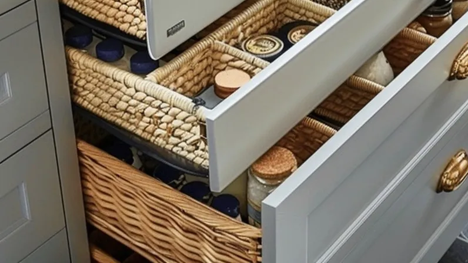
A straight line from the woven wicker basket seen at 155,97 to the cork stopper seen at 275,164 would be 0.9 feet long.
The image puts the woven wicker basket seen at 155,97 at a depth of 7.0 feet.
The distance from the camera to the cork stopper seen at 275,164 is 7.4 feet.
